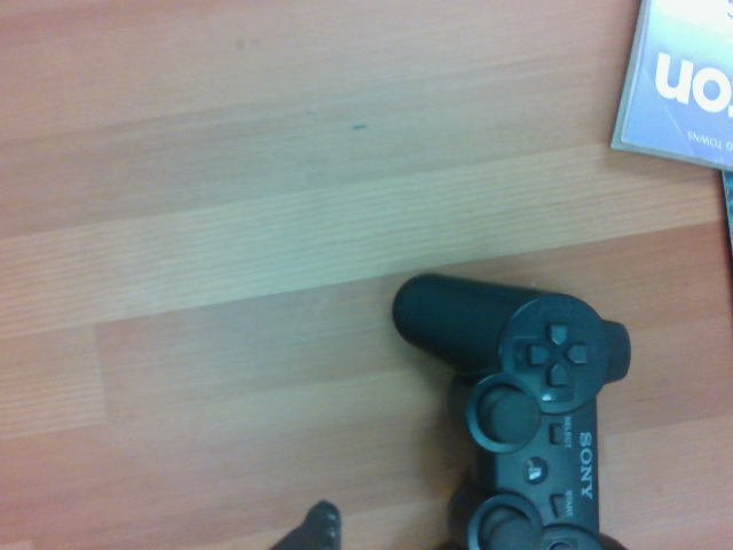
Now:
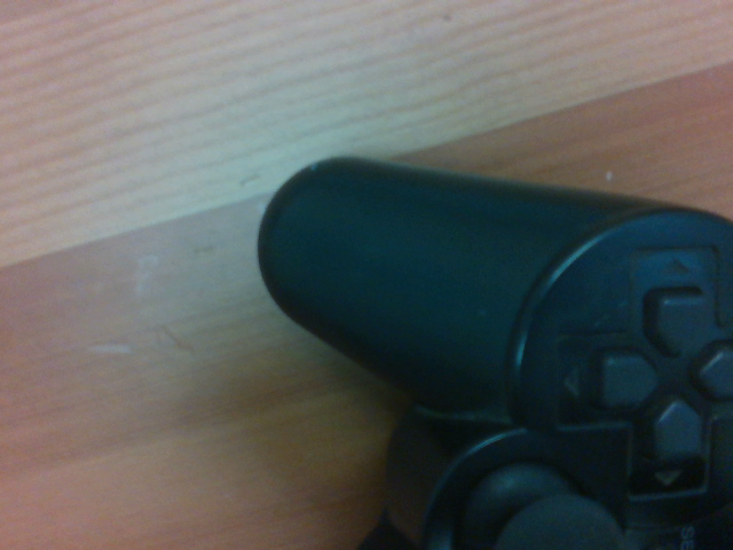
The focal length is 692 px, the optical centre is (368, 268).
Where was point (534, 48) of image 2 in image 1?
[505, 228]
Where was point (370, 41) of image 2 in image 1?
[436, 218]
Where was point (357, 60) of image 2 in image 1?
[430, 224]
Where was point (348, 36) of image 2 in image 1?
[428, 214]
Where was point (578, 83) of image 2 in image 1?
[523, 244]
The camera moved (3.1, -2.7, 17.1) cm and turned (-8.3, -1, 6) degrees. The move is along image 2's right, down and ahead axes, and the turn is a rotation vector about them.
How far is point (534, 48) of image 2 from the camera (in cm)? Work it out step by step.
Match in image 1: (505, 228)
Lens distortion: small
Without the rotation = (505, 228) rotated by (8.3, 1, -6) degrees = (510, 110)
Shift in y = 110 - 48 = 62 px
Pixels from centre = 110 - 268 = -158 px
Depth = (focal length * move down - pixels from centre * move ahead) / shift = (692 * (-2.7) - (-158) * 17.1) / 62 = (-1868.4 - (-2701.8)) / 62 = 833.4 / 62 = 13.4 cm
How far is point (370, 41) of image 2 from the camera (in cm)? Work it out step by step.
Match in image 1: (436, 218)
Lens distortion: small
Without the rotation = (436, 218) rotated by (8.3, 1, -6) degrees = (439, 108)
Shift in x = 439 - 370 = 69 px
Pixels from centre = 439 - 368 = 71 px
Depth = (focal length * move right - pixels from centre * move ahead) / shift = (692 * 3.1 - 71 * 17.1) / 69 = (2145.2 - 1214.1) / 69 = 931.1 / 69 = 13.5 cm
